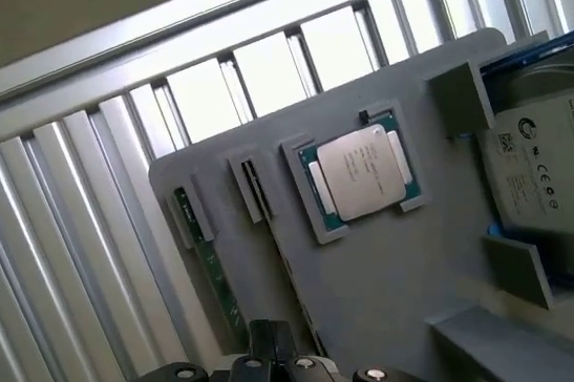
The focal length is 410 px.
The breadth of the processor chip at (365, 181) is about 4 centimeters.
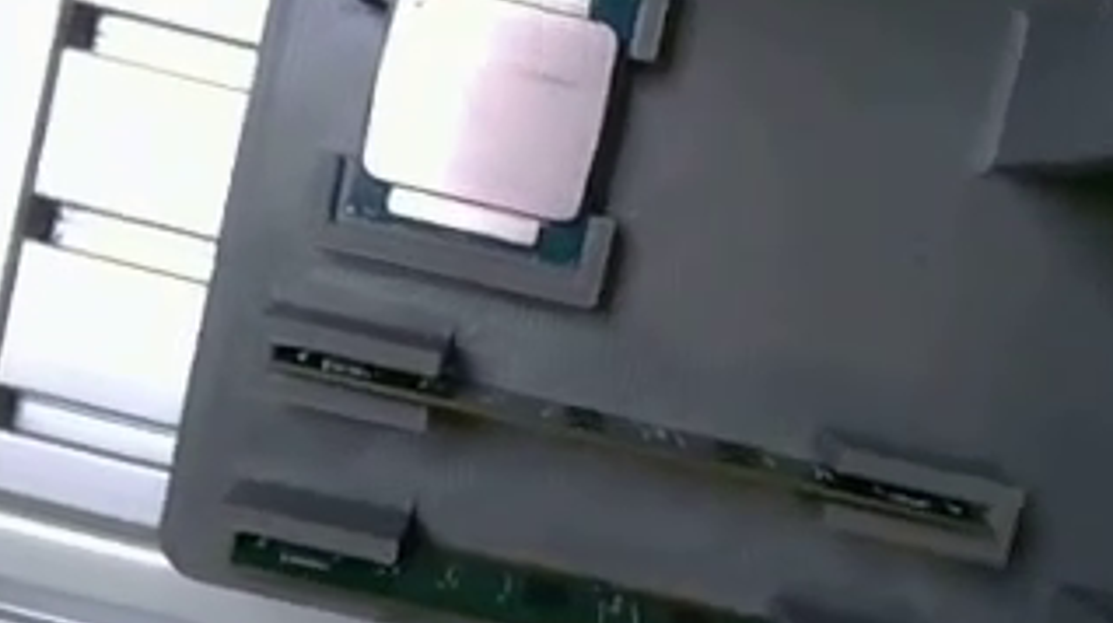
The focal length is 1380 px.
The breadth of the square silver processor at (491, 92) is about 4 centimeters.
